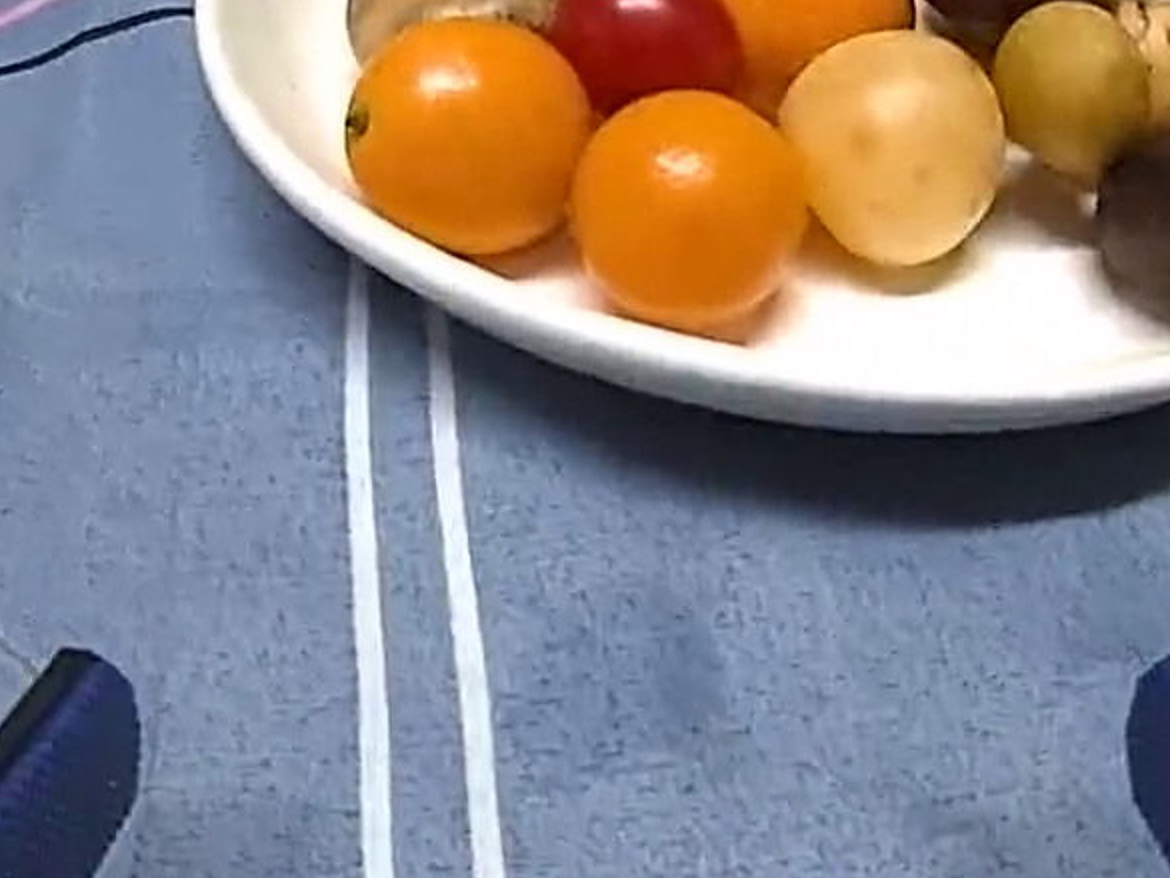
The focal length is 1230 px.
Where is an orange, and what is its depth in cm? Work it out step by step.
Location: (467, 125)
Edge pixels: (350, 95), (575, 167)
Size in the image = √((575 - 350)² + (167 - 95)²) = 236 px
Physical size ≈ 3.6 cm
Distance from the camera = focal length · physical size / size in the image = 1230 · 3.6 / 236 = 18.8 cm
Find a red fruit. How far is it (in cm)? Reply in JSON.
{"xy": [645, 27], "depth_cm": 19.3}
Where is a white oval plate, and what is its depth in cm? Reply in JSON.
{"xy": [1011, 333], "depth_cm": 19.4}
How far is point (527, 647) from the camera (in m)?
0.16
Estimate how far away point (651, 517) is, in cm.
17.1
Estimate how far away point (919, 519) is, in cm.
17.2
